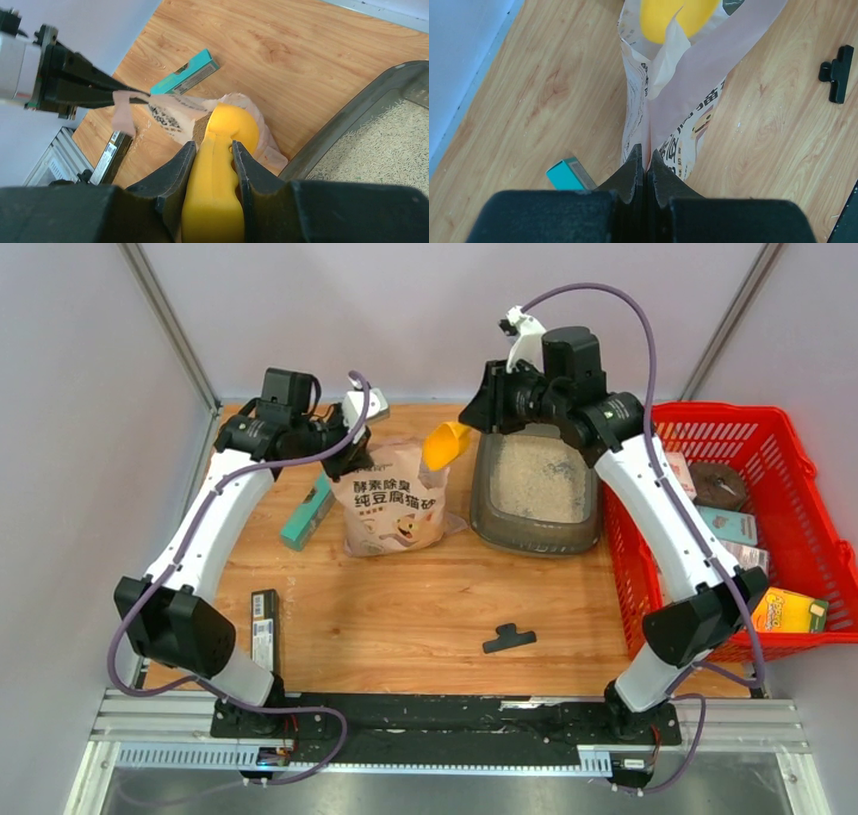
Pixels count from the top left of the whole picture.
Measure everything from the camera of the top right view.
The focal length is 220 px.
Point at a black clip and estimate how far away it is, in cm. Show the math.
Position in the image: (838, 71)
Endpoints: (829, 99), (839, 48)
Span in the image = sqrt((839 - 829)^2 + (99 - 48)^2) = 52 px
Physical span: about 9.2 cm
Depth = focal length * physical span / span in the image = 220 * 9.2 / 52 = 38.9 cm
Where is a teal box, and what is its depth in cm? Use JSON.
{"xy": [567, 174], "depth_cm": 36.4}
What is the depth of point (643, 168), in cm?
10.1
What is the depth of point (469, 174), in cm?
43.4
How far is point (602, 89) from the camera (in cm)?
41.8
